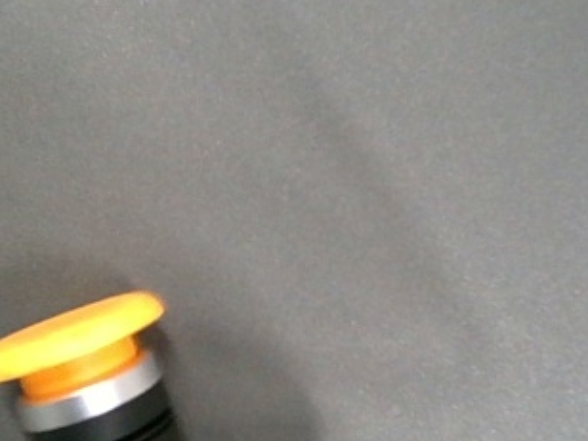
the yellow-capped button depth (cm) ... 14
camera depth of the spot at (117,384) (cm) ... 14
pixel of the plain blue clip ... Can't see any plain blue clip.
